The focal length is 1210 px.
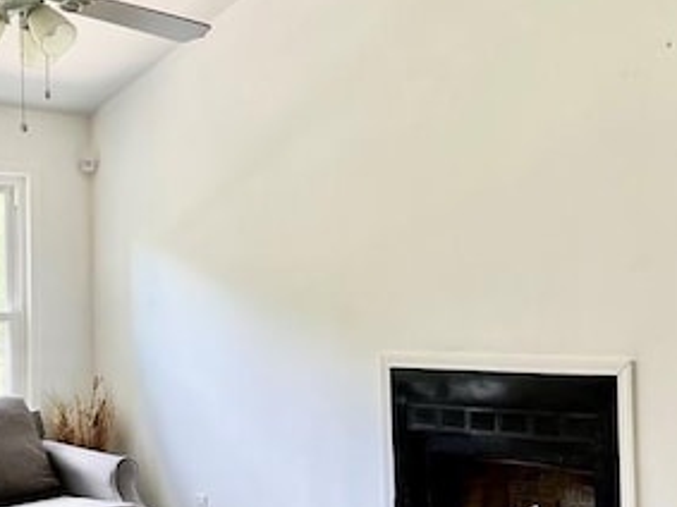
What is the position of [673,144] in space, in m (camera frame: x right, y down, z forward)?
(1.17, -0.38, 4.32)

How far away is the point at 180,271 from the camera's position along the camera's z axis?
5919 millimetres

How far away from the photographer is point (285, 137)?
17.9 feet

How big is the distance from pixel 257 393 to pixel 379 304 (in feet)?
2.67

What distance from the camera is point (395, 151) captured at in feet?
16.6

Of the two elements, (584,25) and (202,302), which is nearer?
(584,25)

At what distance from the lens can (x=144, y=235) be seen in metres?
6.13

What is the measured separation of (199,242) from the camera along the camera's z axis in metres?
5.82

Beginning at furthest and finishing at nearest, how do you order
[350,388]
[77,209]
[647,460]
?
1. [77,209]
2. [350,388]
3. [647,460]

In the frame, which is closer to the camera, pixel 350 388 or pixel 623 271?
pixel 623 271

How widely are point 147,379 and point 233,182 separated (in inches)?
45.4

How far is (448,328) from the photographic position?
490 centimetres

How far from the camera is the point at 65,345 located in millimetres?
6294

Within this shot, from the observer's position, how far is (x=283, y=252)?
5480 mm

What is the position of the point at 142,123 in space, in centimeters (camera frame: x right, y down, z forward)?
(-100, -66, 613)

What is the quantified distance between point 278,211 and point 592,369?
1.69 metres

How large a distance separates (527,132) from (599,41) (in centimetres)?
43

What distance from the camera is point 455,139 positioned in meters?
4.88

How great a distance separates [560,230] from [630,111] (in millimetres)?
507

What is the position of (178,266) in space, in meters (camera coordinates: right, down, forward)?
(-0.79, 0.07, 5.93)

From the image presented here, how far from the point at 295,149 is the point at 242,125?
0.35 metres

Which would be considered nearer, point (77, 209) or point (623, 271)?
point (623, 271)

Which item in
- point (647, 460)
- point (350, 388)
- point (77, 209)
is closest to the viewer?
point (647, 460)
